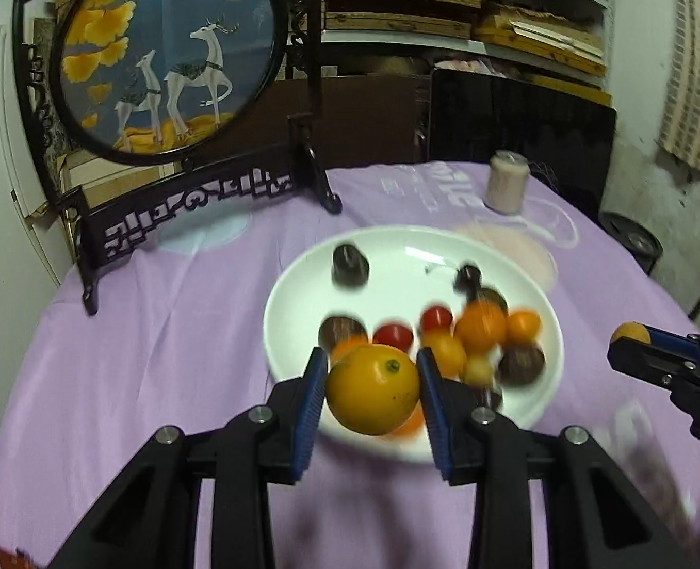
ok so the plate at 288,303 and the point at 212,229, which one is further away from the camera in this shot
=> The point at 212,229
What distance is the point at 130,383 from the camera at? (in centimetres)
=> 23.2cm
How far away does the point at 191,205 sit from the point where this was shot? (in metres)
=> 0.399m
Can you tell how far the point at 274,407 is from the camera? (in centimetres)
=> 9.2cm
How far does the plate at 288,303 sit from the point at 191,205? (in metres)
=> 0.244m
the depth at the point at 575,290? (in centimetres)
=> 31.1cm
